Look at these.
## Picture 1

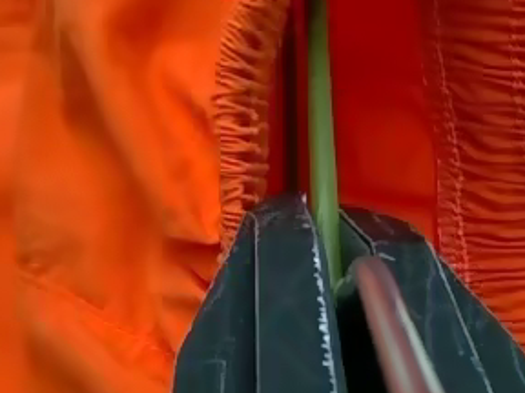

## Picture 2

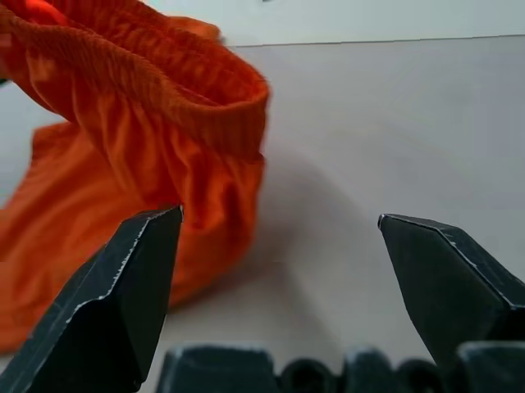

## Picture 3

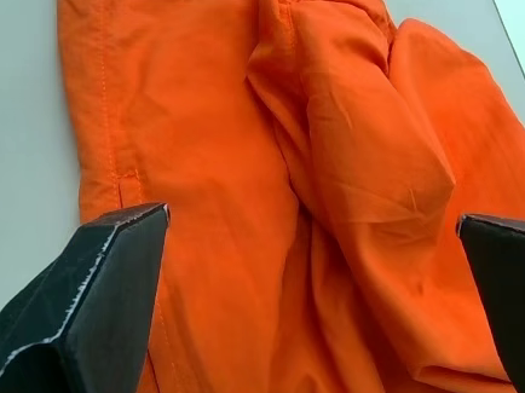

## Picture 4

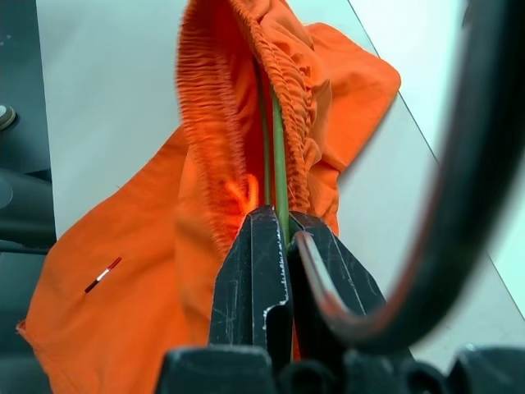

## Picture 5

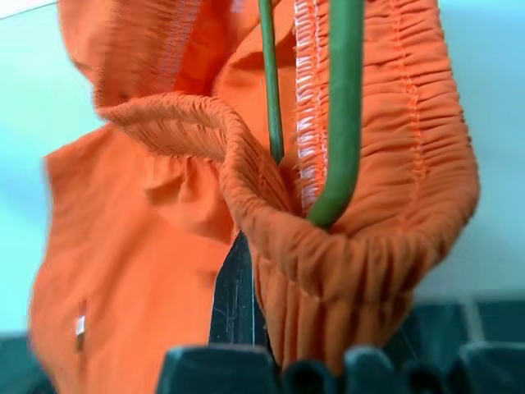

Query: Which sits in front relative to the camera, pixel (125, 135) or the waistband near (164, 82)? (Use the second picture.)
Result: The waistband near (164, 82), it seems.
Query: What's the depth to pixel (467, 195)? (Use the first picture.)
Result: 0.125 meters from the camera.
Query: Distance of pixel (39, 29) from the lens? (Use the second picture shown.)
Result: Around 0.158 meters.
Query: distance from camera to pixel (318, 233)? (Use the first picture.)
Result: Roughly 0.079 meters from the viewpoint.
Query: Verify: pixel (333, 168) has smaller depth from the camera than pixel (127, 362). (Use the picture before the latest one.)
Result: Nope.
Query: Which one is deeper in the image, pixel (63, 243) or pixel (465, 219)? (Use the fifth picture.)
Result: It would be pixel (63, 243).
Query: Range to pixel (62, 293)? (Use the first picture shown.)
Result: Approximately 0.146 meters.
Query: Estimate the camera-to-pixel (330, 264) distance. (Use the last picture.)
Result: The depth is 0.080 meters.
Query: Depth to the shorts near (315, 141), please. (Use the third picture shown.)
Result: It's 0.212 meters away.
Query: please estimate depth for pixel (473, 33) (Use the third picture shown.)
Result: 0.358 meters, roughly.
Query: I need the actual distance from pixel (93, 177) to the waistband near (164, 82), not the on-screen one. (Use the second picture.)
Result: It's about 0.144 meters.
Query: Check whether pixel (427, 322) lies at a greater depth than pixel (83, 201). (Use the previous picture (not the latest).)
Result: Nope.
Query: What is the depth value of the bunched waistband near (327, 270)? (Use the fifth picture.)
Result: Roughly 0.080 meters from the viewpoint.
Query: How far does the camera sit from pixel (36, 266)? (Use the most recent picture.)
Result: It's roughly 0.290 meters from the lens.
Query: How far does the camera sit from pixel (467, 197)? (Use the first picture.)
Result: Looks like 0.125 meters.
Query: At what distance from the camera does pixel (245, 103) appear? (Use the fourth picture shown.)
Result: I'd say 0.142 meters.
